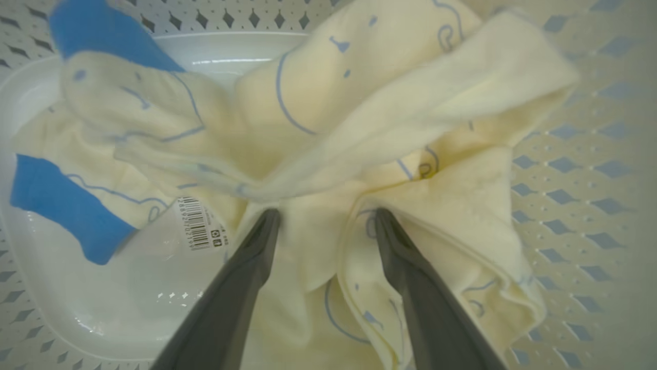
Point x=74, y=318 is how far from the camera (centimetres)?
Maybe 15.2cm.

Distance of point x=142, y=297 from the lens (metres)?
Its depth is about 0.152m.

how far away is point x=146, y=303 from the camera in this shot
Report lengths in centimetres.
I'd estimate 15.3cm.

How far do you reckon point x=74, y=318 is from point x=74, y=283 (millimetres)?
Close to 26mm.

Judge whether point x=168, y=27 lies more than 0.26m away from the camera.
nope

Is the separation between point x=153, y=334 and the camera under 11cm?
nope

